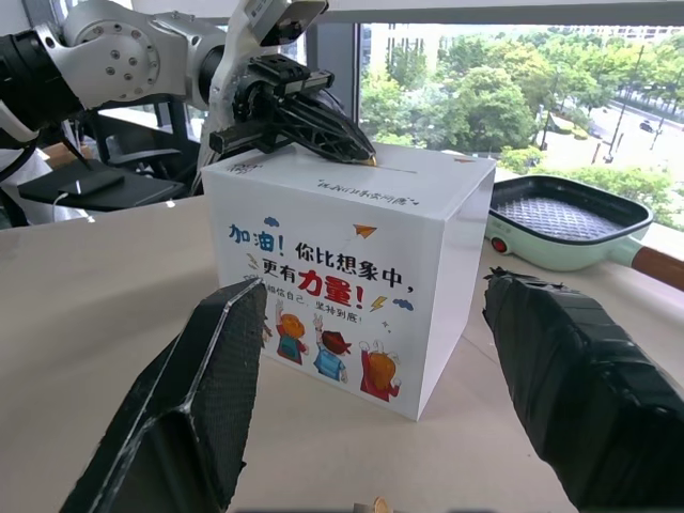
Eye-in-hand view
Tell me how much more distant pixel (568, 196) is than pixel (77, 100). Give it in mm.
About 245 millimetres.

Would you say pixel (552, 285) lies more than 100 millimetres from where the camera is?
Nope

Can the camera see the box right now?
Yep

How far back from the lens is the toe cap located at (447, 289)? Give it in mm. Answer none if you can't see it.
none

